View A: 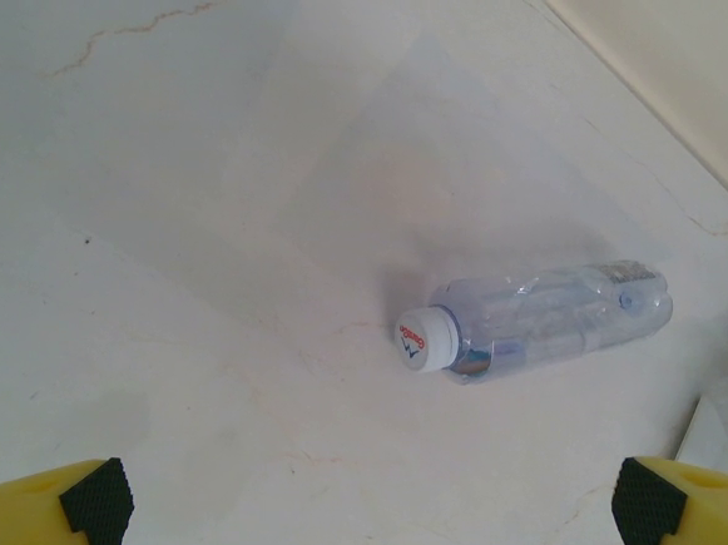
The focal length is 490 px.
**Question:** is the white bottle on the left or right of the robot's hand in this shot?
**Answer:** right

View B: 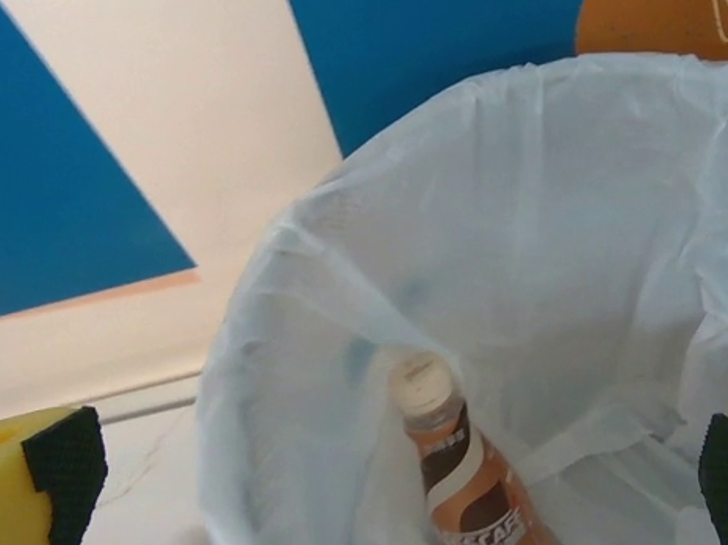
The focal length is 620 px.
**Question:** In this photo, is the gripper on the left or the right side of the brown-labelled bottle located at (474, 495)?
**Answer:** left

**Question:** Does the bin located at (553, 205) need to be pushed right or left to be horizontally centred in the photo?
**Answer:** left

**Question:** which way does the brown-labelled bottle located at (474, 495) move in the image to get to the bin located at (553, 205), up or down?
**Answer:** up

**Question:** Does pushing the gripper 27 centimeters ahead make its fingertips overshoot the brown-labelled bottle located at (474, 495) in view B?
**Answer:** yes

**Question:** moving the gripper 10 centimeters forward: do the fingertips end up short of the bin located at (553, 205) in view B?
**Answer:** yes

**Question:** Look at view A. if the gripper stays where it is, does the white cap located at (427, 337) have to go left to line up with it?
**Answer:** yes

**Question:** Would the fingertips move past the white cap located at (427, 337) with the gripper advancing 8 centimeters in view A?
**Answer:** no

